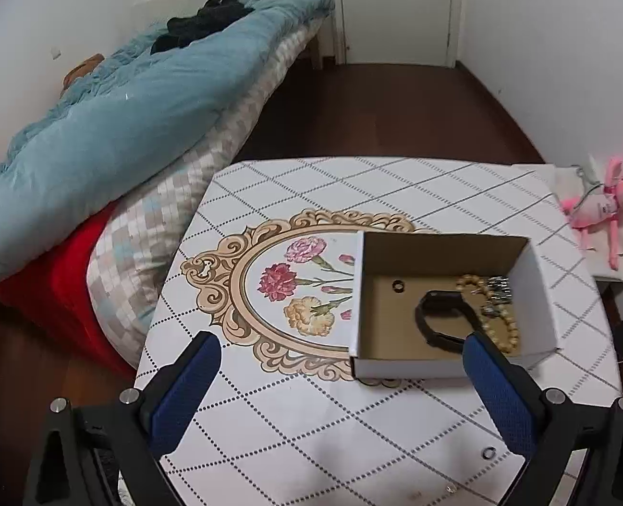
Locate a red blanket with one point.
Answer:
(50, 285)

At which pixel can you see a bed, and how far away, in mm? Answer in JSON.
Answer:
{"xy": [155, 151], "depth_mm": 412}

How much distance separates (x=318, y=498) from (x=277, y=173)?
42.3 centimetres

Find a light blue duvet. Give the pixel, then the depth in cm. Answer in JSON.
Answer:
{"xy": [136, 113], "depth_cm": 37.6}

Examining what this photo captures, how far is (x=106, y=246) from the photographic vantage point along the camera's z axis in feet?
1.147

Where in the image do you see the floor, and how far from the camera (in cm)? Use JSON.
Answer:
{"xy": [385, 109], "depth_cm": 139.0}

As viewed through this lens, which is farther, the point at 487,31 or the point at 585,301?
the point at 487,31

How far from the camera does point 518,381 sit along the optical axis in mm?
67

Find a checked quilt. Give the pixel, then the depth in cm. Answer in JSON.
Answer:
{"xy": [164, 228], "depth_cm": 41.4}

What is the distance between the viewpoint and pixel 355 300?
0.223 m

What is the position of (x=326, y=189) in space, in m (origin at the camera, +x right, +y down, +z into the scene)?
(0.020, -0.089, 0.406)

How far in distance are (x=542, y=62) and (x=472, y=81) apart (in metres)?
0.868

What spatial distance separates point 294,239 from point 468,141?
3.932 feet

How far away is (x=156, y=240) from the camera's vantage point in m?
0.401

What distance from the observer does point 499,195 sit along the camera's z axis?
36.0 centimetres

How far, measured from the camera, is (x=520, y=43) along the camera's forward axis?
853 millimetres

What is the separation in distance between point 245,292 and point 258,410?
0.432 feet

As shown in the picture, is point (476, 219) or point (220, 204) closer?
point (476, 219)

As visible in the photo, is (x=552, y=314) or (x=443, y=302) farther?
(x=443, y=302)

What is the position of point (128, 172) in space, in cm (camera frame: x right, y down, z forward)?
(-28.7, -12.1, 38.0)

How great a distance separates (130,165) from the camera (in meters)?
0.380

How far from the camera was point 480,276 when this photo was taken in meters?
0.286
